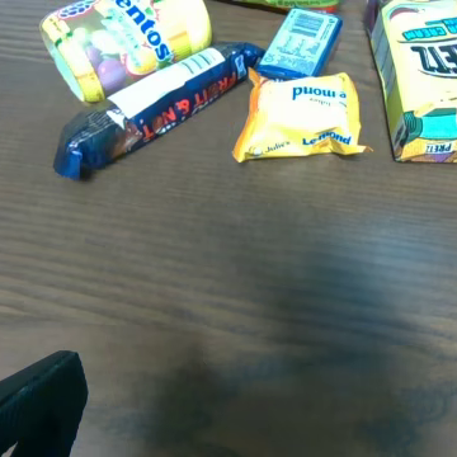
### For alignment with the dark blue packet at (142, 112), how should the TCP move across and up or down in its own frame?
left 7.3 cm, then up 2.9 cm

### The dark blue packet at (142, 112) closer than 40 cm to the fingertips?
yes

